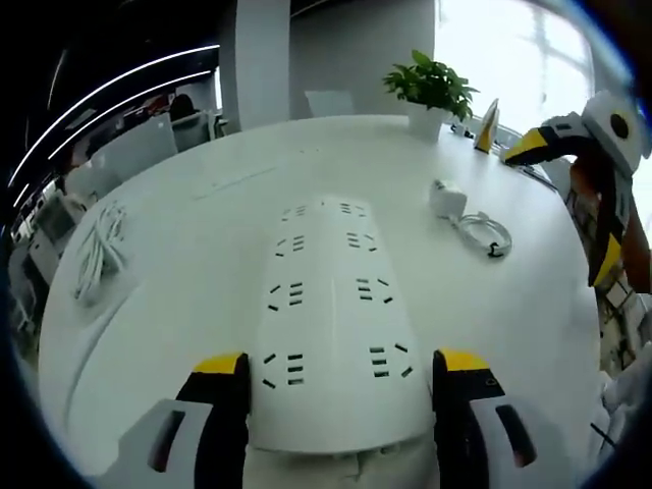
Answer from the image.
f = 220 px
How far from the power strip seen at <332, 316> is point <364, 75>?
2.87 m.
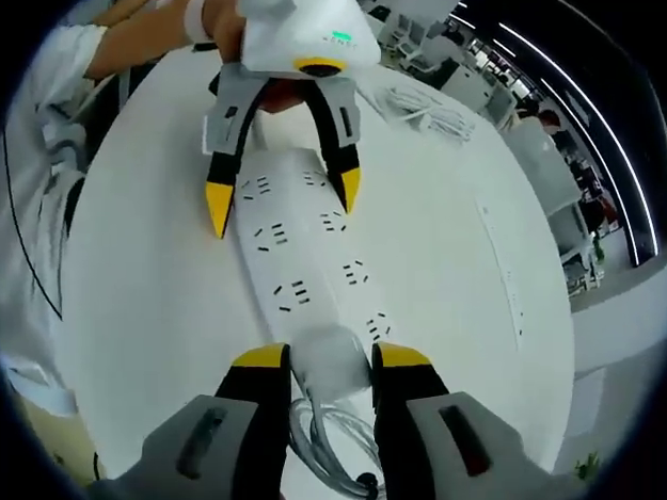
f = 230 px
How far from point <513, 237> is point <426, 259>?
0.29 m.
